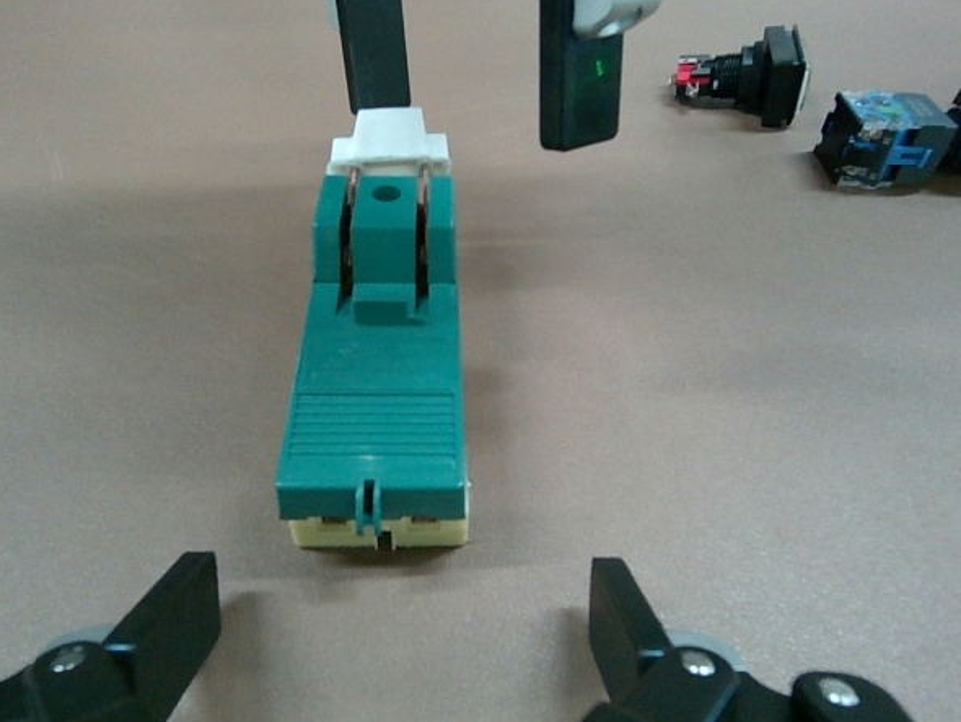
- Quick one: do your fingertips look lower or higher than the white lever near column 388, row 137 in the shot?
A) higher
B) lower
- B
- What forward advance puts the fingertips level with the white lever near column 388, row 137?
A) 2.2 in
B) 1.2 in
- A
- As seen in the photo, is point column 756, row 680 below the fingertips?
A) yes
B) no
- A
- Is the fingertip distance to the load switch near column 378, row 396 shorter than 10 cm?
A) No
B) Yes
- B
